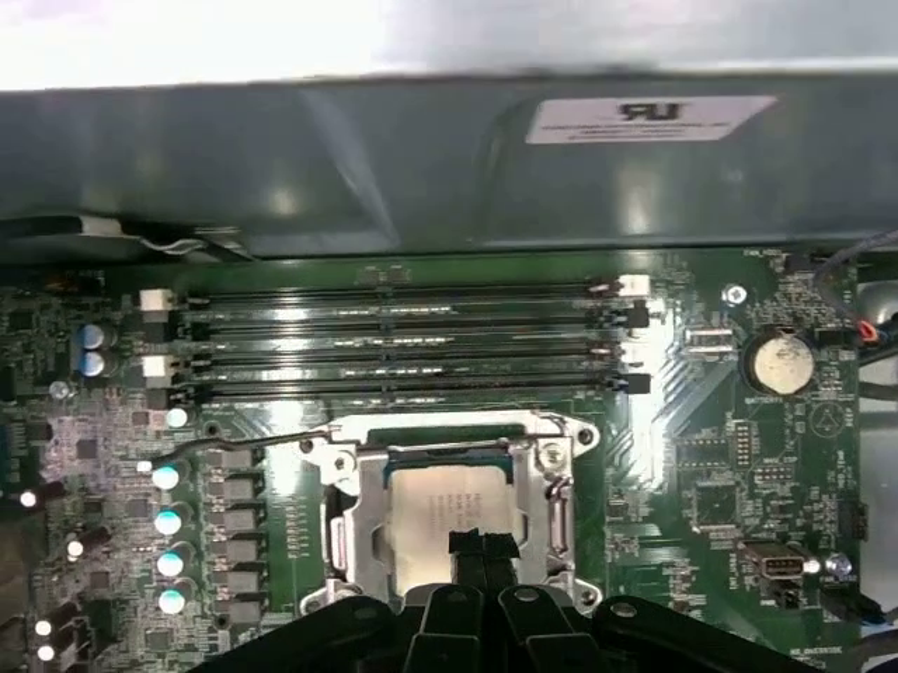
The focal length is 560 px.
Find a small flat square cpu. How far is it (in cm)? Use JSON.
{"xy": [428, 506], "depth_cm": 18.3}
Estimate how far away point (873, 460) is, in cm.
20.8
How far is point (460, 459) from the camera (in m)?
0.185
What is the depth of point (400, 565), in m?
0.184
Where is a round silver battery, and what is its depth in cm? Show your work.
Location: (775, 362)
Edges: (763, 343), (806, 385)
Size in the image = √((806 − 763)² + (385 − 343)²) = 60 px
Actual size ≈ 2.1 cm
Distance from the camera = focal length × actual size / size in the image = 560 × 2.1 / 60 = 19.6 cm
